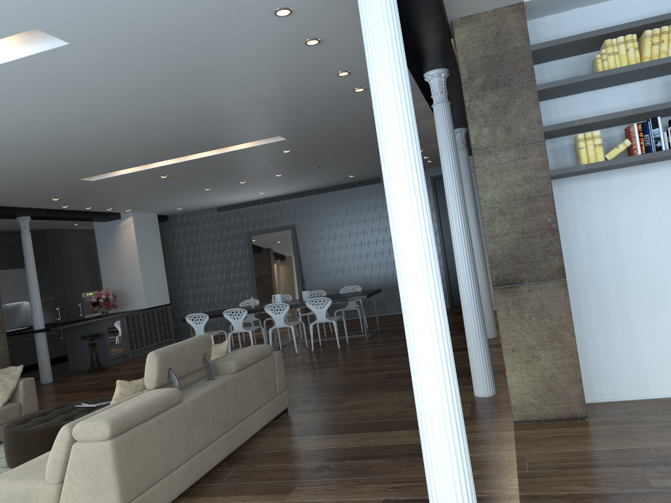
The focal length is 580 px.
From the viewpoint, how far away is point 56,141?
5961 millimetres

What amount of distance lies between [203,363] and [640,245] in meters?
3.45

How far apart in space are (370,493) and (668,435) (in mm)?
1880

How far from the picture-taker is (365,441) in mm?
4342

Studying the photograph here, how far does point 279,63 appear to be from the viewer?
464 cm

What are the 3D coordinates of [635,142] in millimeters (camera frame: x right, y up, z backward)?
(2070, 752, -4004)

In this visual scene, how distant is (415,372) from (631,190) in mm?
2956

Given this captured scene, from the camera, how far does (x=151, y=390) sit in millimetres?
4024

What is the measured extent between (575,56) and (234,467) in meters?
3.98

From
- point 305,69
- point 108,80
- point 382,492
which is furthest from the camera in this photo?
point 305,69

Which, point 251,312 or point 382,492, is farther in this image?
point 251,312

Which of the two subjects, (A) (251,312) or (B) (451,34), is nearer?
(B) (451,34)

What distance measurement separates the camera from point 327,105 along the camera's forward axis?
6.11m

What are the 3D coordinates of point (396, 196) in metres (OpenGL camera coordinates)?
(0.24, 0.21, -2.27)

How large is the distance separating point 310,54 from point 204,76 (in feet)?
2.90

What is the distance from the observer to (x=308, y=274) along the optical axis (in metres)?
13.2

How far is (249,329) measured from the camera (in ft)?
31.3

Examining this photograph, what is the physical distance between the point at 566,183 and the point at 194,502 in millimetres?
3486

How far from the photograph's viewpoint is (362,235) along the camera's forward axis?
1280cm

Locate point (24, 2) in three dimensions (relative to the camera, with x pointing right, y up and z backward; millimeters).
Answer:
(-1672, 1338, -3126)

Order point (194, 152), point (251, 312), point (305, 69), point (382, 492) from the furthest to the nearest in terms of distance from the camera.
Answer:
point (251, 312) → point (194, 152) → point (305, 69) → point (382, 492)

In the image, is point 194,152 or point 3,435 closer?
point 3,435

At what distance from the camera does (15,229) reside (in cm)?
1229
